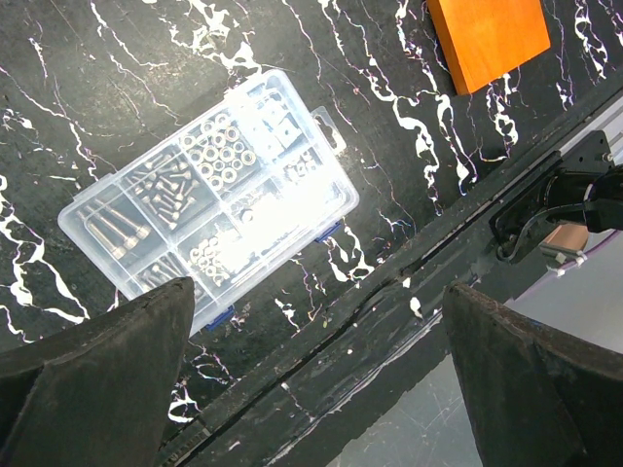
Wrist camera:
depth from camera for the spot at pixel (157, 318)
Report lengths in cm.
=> 11.8 centimeters
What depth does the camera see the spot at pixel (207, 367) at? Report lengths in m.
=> 0.399 meters
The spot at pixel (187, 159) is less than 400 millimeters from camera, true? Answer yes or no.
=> yes
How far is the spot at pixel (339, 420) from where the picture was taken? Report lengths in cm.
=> 45.9 centimeters
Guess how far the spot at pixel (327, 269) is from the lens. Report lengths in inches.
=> 16.7 inches
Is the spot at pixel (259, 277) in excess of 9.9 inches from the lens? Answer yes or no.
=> yes
